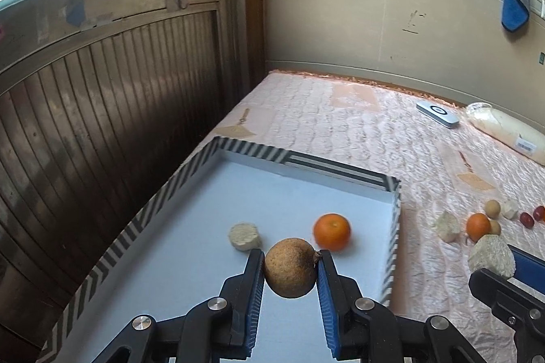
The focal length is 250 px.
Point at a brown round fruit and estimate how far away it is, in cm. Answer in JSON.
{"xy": [291, 273], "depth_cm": 10.3}
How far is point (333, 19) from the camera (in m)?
0.618
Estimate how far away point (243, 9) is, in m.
0.547
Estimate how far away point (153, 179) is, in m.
0.417
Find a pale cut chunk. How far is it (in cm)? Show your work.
Pixel: (244, 236)
Edges: (230, 242), (258, 232)
Size in pixels = sqrt((258 - 230)^2 + (242 - 232)^2) = 30 px
Real size: about 2.7 cm
Distance = focal length * real size / size in pixels = 250 * 2.7 / 30 = 22.5 cm
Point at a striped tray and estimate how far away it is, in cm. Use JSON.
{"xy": [251, 150], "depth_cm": 29.1}
